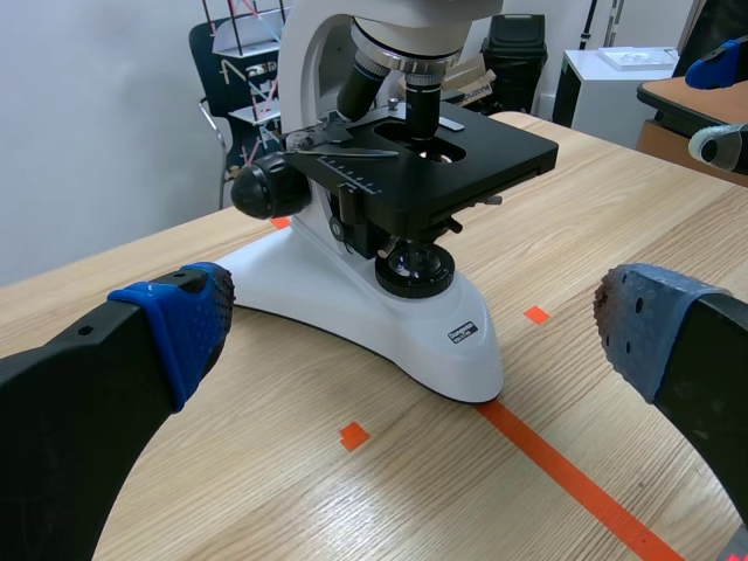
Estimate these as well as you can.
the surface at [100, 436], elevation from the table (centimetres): 24.5
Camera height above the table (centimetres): 31.1
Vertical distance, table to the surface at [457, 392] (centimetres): 2.2
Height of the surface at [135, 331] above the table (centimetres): 25.2
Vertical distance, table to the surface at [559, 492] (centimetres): 0.0
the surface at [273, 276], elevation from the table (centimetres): 5.3
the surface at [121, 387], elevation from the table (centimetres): 24.8
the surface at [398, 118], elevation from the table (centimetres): 18.6
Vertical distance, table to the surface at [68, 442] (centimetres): 25.1
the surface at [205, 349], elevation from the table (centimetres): 23.5
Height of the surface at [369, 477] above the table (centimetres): 0.0
